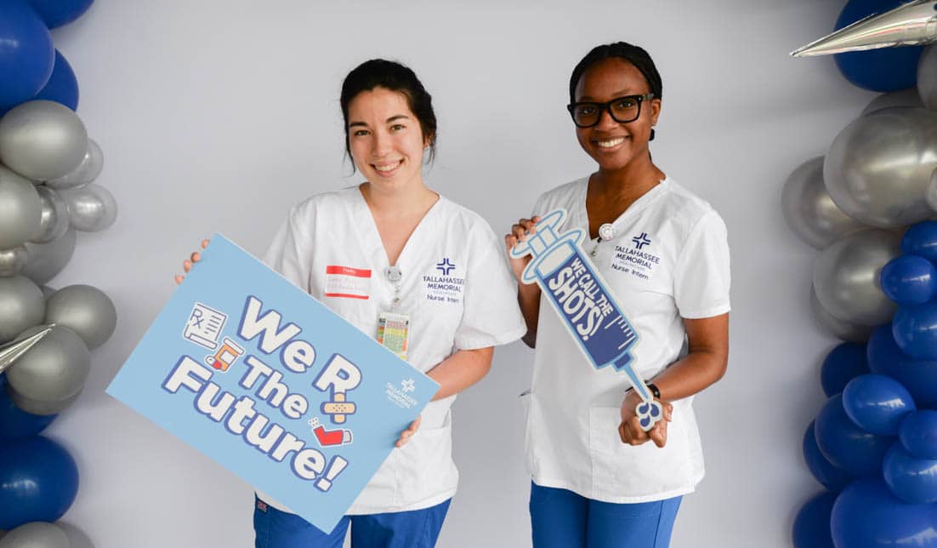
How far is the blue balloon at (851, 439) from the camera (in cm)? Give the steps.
Endpoints: (816, 416), (880, 470)
Actual size: about 22.6 cm
Size in pixels = sqrt((880 - 816)^2 + (470 - 416)^2) = 84 px
Focal length: about 820 px
Distance = focal length * actual size / size in pixels = 820 * 22.6 / 84 = 220.6 cm
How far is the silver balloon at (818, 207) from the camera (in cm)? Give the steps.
Endpoints: (794, 169), (836, 241)
Actual size: about 24.3 cm
Size in pixels = sqrt((836 - 794)^2 + (241 - 169)^2) = 83 px
Distance = focal length * actual size / size in pixels = 820 * 24.3 / 83 = 240.1 cm
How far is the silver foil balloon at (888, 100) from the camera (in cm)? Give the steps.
Endpoints: (862, 110), (922, 102)
Actual size: about 17.8 cm
Size in pixels = sqrt((922 - 862)^2 + (110 - 102)^2) = 61 px
Distance = focal length * actual size / size in pixels = 820 * 17.8 / 61 = 239.3 cm
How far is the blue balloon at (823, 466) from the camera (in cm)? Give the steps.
Endpoints: (804, 433), (840, 490)
Actual size: about 20.3 cm
Size in pixels = sqrt((840 - 804)^2 + (490 - 433)^2) = 67 px
Distance = focal length * actual size / size in pixels = 820 * 20.3 / 67 = 248.4 cm
